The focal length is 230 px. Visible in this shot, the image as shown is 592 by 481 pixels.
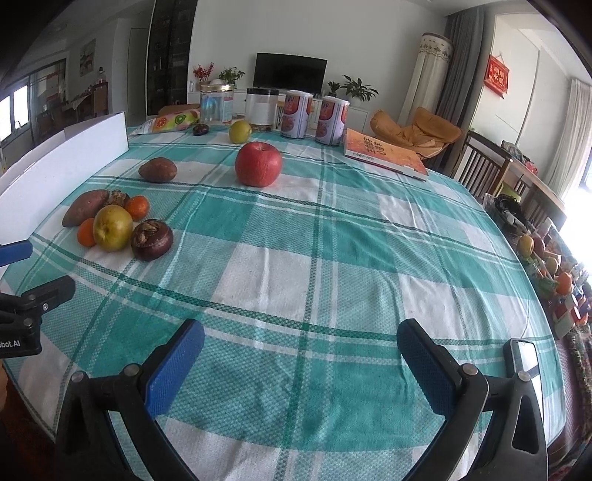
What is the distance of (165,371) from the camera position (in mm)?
66

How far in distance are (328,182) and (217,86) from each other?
1.309ft

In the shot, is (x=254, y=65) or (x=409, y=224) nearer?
(x=409, y=224)

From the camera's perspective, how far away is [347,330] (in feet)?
0.573

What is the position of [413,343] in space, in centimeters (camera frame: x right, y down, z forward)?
(5.1, 4.0, 8.7)

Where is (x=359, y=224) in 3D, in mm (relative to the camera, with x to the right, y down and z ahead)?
(77, -39, 283)

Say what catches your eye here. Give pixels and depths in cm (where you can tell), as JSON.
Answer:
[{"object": "red apple", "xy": [258, 164], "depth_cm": 27.4}, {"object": "phone", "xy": [525, 357]}]

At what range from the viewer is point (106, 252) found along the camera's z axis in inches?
7.14

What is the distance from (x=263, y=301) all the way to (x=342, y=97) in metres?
2.888

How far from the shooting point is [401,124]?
2181 mm

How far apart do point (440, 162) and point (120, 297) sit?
2.646 meters

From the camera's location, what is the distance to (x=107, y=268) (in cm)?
16.9

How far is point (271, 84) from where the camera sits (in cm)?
224.1

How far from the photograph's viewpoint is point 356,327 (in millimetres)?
178

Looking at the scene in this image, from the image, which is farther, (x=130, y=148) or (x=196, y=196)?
(x=130, y=148)

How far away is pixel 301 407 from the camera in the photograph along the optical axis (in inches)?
4.94

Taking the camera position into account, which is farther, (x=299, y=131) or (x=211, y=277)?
(x=299, y=131)

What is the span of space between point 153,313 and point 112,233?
0.313ft
